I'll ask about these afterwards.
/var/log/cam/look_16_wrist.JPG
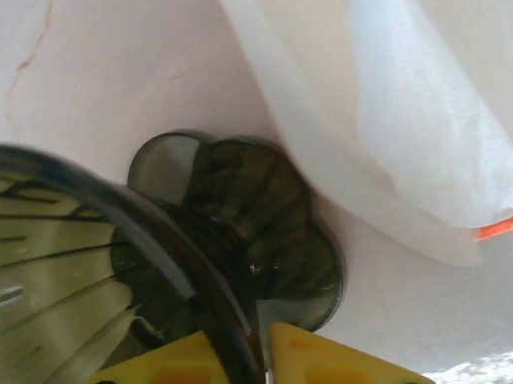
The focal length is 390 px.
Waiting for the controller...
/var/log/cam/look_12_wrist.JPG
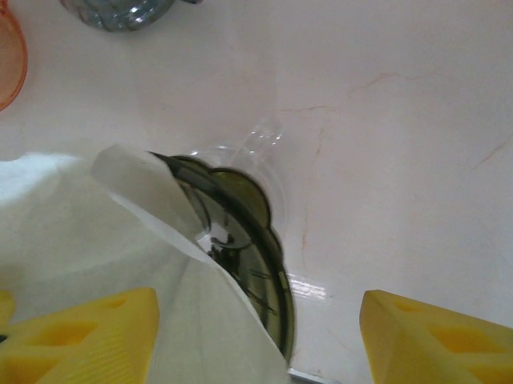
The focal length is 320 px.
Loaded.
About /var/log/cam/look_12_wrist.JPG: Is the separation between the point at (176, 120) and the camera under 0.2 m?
No
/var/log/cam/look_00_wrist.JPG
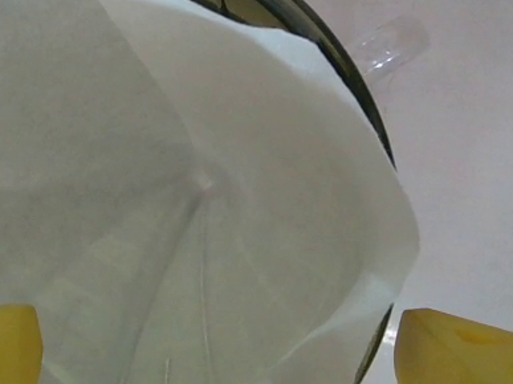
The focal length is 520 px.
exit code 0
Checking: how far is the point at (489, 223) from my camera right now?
Approx. 0.248 m
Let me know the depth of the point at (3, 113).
Approx. 0.101 m
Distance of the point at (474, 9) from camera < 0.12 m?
No
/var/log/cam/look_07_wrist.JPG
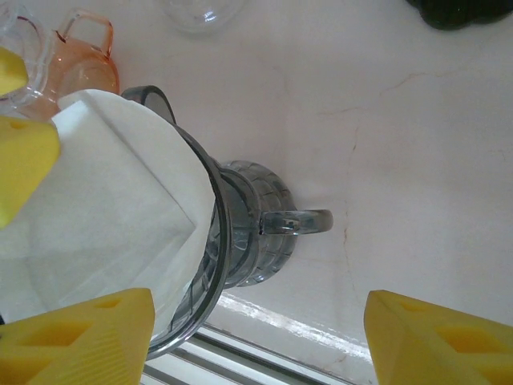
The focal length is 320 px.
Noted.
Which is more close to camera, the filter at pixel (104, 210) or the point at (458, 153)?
The filter at pixel (104, 210)
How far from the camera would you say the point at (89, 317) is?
Approx. 0.072 m
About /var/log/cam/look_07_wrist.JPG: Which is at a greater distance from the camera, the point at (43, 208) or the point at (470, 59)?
The point at (470, 59)
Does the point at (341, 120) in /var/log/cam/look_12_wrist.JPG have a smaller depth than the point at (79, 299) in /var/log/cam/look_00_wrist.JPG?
No
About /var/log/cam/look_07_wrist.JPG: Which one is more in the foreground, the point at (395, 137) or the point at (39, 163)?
The point at (39, 163)
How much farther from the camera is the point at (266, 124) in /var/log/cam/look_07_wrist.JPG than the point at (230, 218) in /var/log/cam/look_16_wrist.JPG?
0.158 m
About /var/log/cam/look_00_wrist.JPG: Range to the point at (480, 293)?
Approx. 0.255 m
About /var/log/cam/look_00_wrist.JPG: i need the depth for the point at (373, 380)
Approx. 0.270 m
